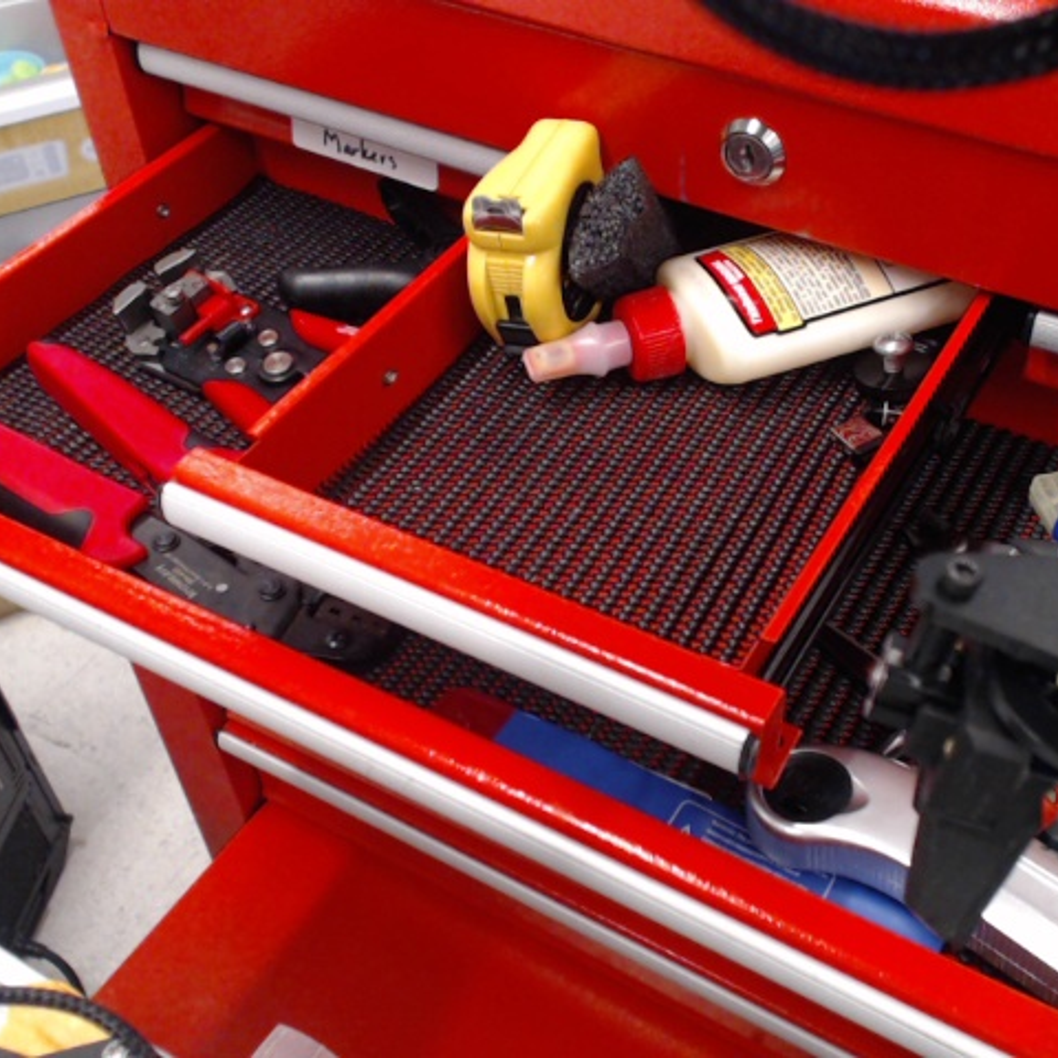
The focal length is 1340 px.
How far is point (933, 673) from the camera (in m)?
0.192
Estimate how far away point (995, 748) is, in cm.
18.4
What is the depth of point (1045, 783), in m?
0.184
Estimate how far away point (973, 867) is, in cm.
20.1
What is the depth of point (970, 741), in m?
0.184
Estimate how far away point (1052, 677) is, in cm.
19.9
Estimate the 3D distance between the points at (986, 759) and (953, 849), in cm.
2.2
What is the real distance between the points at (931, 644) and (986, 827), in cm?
2.9
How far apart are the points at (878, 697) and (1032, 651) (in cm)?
2.6
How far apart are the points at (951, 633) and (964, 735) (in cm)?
1.4
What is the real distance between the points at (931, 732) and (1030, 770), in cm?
1.7
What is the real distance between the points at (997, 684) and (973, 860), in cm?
3.1
